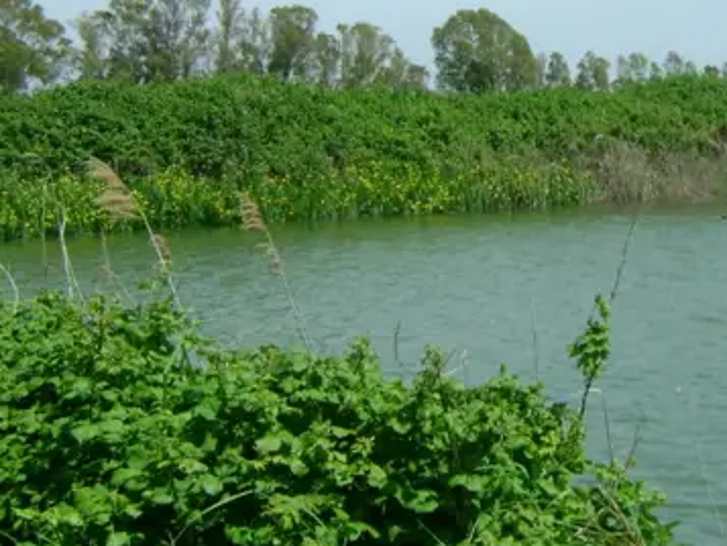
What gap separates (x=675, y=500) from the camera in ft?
22.0

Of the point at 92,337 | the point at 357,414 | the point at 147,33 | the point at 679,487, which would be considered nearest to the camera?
the point at 357,414

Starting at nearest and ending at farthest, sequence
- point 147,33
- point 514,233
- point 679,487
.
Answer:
point 679,487 < point 514,233 < point 147,33

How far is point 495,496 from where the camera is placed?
3.80m

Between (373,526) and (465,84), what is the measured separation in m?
38.1

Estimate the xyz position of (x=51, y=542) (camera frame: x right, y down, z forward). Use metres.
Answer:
(-0.73, 0.64, 3.62)

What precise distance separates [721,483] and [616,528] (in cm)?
270

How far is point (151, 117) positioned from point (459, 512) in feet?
65.5

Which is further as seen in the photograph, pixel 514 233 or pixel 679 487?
pixel 514 233

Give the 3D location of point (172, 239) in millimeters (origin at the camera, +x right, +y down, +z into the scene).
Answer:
(-2430, -443, 19020)

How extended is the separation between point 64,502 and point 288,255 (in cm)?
1344

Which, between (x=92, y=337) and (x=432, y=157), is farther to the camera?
(x=432, y=157)

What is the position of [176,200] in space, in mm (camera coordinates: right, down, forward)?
(-2598, -1022, 20713)

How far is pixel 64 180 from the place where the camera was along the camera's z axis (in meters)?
20.2

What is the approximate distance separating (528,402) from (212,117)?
19.4 meters

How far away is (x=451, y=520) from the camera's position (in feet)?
12.4

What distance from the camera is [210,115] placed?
23338mm

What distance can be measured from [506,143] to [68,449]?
828 inches

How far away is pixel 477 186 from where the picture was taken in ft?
74.5

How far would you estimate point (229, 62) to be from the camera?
130 feet

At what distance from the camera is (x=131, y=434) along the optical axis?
3960 mm

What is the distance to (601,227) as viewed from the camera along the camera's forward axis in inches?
786

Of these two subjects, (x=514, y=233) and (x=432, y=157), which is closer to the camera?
(x=514, y=233)
